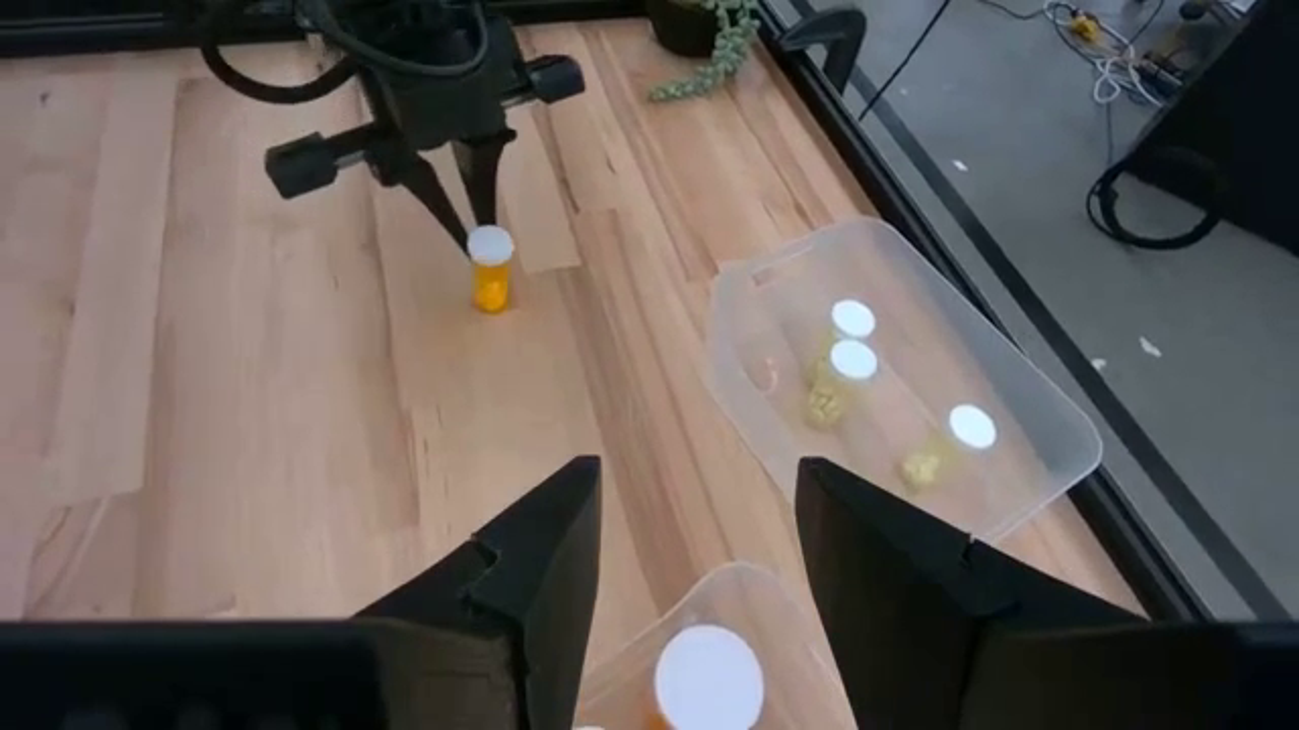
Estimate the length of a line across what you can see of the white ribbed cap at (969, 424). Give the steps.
Real size ≈ 2.6 cm
Edges: (954, 409), (990, 444)
Apparent size = sqrt((990 - 954)^2 + (444 - 409)^2) = 50 px
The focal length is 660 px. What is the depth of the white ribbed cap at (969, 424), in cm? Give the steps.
Distance = focal length * real size / apparent size = 660 * 2.6 / 50 = 34.3 cm
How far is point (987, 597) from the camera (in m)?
0.062
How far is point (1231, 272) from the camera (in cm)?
187.2
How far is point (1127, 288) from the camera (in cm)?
179.0
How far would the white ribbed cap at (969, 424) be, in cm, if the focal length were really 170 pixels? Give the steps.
Distance = focal length * real size / apparent size = 170 * 2.6 / 50 = 8.8 cm
